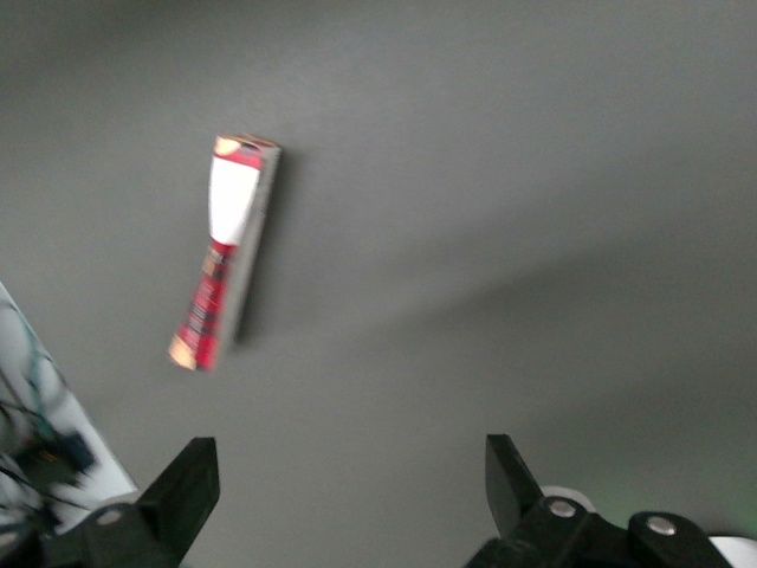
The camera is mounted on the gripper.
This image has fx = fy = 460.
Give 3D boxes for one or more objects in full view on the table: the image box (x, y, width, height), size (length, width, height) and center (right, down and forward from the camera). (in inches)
- red and white box: [168, 134, 114, 236]; [9.8, 2.0, 3.0]; [-6.2, -1.2, 18.9] in

